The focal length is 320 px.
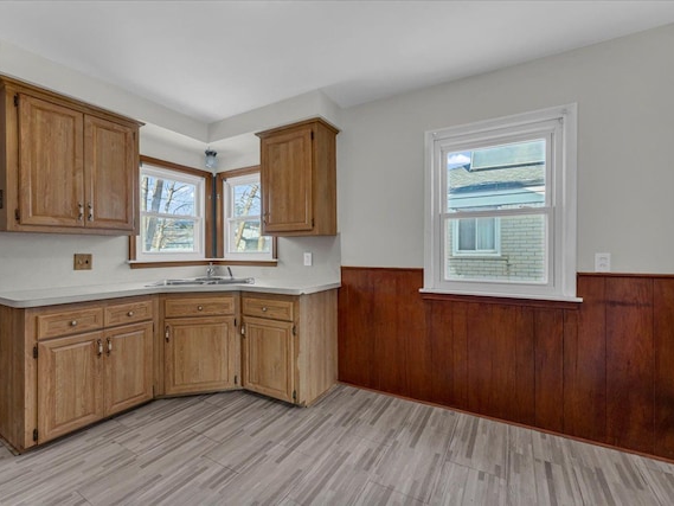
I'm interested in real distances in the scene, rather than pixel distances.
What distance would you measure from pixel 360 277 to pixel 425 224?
2.32 feet

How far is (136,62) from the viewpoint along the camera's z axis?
2131mm

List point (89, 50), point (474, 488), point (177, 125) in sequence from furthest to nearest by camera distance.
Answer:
point (177, 125) → point (89, 50) → point (474, 488)

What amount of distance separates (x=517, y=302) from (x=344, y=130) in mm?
1926

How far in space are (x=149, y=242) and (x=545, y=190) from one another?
332 centimetres

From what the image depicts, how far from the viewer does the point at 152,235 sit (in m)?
3.11

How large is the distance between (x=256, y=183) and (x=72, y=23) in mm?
1821

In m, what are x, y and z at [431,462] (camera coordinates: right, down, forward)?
(0.53, 1.18, 1.81)

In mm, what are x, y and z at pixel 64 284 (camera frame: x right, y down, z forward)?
(-2061, 242, 2439)

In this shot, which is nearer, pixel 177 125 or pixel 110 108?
pixel 110 108

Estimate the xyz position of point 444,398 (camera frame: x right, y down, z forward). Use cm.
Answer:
(81, 109, 242)

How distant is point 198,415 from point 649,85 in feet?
11.6

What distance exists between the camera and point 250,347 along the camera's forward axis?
2.63 meters

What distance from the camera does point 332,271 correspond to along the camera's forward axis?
114 inches

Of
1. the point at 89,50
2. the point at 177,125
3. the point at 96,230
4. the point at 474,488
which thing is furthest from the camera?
the point at 177,125

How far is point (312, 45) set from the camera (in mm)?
1991

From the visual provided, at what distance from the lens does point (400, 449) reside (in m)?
1.93

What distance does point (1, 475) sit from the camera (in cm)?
169

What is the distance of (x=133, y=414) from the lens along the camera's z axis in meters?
2.33

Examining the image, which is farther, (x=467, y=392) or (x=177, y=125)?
(x=177, y=125)

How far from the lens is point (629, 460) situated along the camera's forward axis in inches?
71.7

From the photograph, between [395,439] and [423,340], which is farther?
[423,340]

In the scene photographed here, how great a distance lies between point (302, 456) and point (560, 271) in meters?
1.95
